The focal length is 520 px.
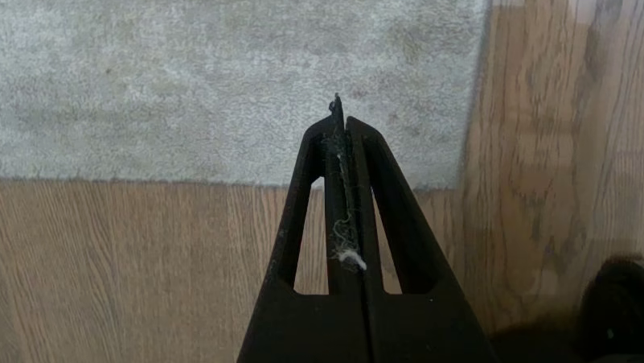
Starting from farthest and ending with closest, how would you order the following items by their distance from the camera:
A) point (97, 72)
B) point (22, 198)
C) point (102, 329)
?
1. point (102, 329)
2. point (22, 198)
3. point (97, 72)

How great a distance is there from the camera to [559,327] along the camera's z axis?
0.596 m

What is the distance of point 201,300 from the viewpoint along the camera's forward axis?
57.1cm

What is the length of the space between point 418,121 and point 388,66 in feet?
0.193

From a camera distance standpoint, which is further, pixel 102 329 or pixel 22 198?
pixel 102 329

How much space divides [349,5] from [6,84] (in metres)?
0.323

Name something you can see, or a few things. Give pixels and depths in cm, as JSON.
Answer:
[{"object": "rug", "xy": [119, 17], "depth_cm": 44.0}]

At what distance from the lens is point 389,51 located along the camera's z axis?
456mm

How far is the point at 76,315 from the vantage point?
1.898 feet

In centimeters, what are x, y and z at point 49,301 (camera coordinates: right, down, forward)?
(-30.9, 13.6, 57.2)

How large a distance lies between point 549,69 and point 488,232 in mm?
173

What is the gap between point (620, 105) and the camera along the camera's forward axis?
0.495 meters

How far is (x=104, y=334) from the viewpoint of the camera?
23.21 inches

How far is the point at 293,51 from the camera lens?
456 mm

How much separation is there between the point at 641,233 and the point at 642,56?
0.612ft

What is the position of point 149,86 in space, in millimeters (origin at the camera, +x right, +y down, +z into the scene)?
(-159, -87, 465)

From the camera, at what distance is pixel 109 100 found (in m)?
0.469

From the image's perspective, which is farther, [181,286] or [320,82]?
[181,286]
